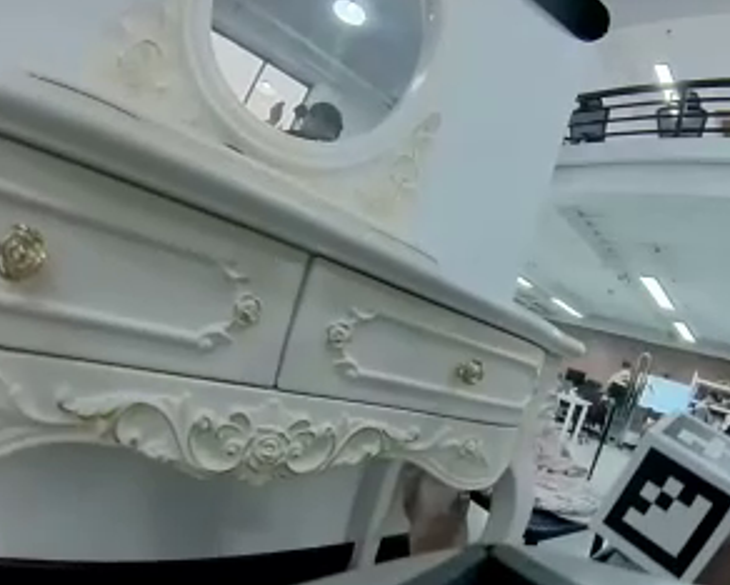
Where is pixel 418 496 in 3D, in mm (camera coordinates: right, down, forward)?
(100, 443, 744)

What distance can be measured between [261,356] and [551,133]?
116.9cm

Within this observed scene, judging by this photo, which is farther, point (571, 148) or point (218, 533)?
point (571, 148)

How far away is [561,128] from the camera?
1.120m

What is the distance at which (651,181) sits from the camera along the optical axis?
2428mm

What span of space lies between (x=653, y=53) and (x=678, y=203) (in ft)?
8.176

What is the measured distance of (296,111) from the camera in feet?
2.368

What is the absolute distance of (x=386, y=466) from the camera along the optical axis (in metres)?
0.827

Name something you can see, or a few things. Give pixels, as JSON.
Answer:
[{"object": "round mirror", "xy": [326, 8]}, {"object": "white carved dressing table", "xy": [53, 296]}]

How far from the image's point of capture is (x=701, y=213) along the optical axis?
2.277 m

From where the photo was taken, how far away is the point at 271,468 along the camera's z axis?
1.059 ft

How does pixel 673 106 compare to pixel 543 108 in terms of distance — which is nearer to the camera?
pixel 543 108

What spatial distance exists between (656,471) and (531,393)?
0.372 metres

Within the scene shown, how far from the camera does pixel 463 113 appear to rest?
88.6 cm

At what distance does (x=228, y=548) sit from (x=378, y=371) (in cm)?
67.5

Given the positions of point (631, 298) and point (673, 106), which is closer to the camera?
point (673, 106)

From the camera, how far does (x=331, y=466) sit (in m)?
0.357

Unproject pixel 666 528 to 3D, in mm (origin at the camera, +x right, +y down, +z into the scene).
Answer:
(140, 113, 120)
